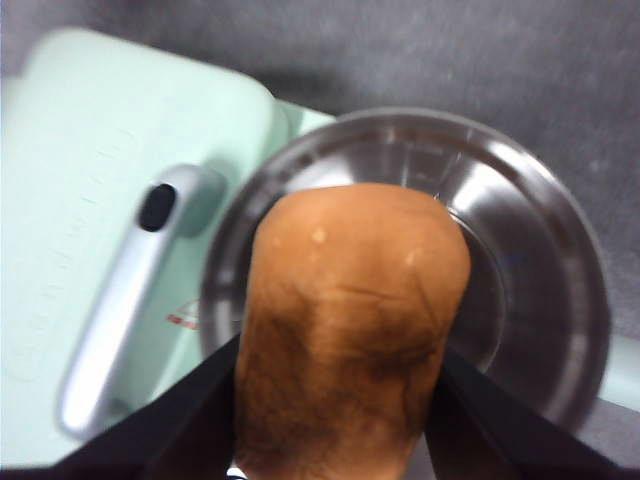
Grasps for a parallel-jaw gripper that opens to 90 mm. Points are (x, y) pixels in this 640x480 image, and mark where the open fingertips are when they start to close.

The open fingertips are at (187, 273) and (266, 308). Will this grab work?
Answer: No

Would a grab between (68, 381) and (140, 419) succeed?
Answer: No

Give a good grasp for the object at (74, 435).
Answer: [[100, 260], [200, 338]]

